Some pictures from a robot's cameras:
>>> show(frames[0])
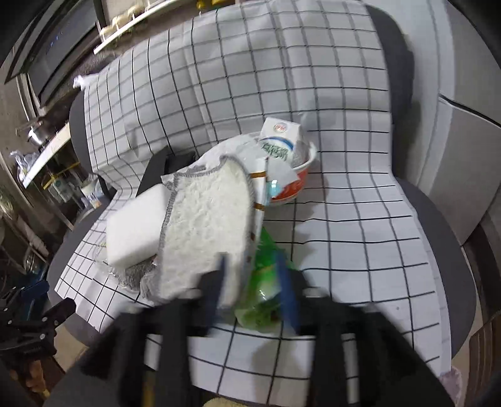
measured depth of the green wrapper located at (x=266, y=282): 14 cm
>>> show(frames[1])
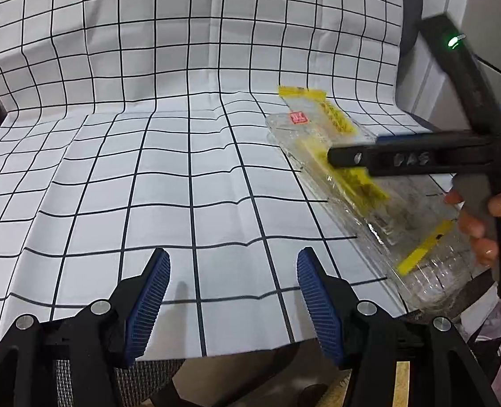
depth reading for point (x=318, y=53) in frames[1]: 38 cm
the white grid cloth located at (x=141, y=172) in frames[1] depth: 22 cm
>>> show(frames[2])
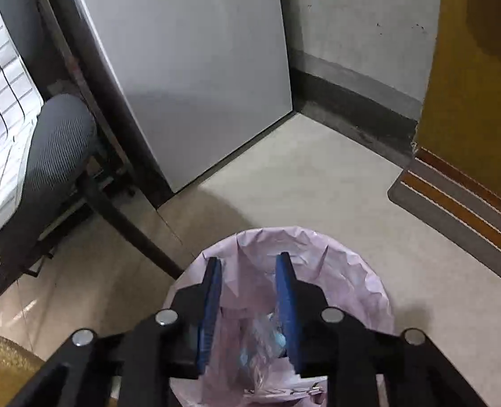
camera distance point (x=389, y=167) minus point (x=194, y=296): 65 cm
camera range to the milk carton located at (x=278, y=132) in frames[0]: 27 cm
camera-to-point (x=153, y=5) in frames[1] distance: 26 cm
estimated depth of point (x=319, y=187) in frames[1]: 24 cm
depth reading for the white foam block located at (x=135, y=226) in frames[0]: 19 cm
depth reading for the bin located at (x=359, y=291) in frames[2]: 31 cm
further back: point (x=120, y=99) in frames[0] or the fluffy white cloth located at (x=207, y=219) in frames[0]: point (x=120, y=99) in frames[0]
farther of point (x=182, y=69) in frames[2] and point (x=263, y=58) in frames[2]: point (x=263, y=58) in frames[2]
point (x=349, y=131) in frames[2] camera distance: 86 cm
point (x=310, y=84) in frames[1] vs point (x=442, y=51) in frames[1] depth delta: 28 cm
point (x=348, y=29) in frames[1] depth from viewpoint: 36 cm
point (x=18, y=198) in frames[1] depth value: 19 cm
